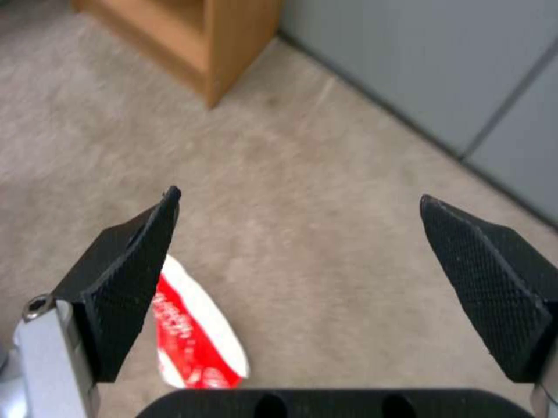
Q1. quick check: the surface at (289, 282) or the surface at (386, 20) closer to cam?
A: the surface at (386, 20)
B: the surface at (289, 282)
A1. B

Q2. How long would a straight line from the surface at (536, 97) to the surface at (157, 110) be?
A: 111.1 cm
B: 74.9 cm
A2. B

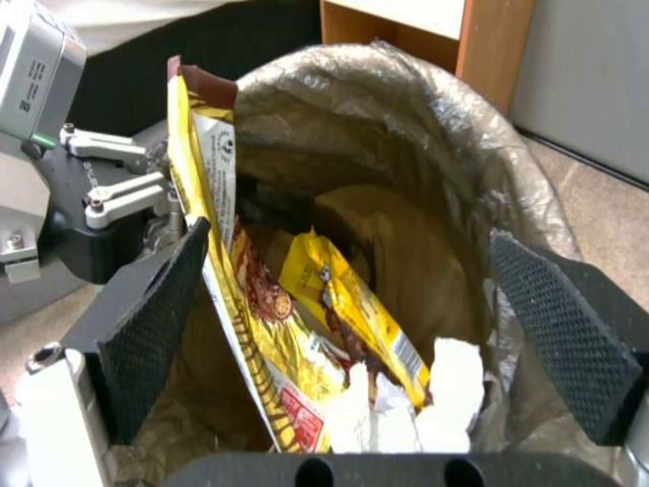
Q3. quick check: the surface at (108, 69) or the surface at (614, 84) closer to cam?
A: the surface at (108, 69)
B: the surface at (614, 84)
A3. A

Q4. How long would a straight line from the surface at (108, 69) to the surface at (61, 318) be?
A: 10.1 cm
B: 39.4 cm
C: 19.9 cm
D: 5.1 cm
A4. B

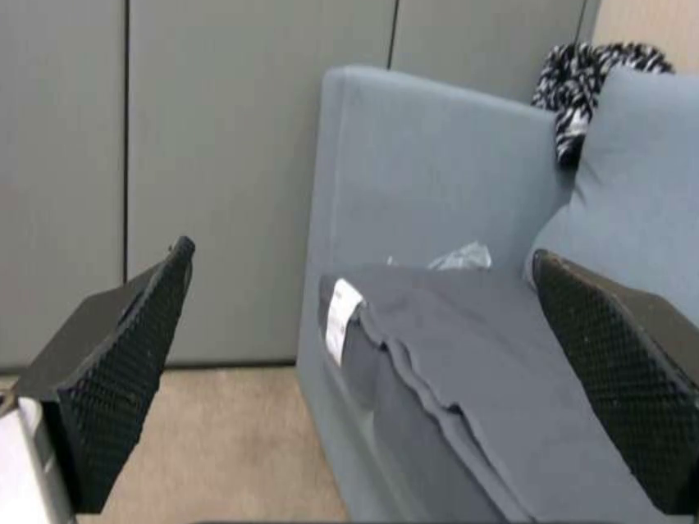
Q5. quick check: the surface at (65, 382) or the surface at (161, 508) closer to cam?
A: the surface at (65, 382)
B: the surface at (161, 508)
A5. A

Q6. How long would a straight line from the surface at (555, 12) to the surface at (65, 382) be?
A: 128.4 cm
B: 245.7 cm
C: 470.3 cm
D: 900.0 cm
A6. A

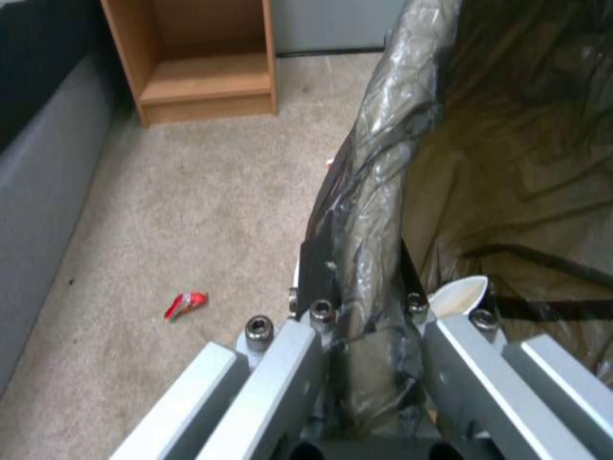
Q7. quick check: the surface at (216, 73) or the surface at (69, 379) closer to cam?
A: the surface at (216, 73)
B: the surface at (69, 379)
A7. B

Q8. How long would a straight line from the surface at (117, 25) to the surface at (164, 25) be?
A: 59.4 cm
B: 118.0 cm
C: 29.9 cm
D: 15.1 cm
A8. C

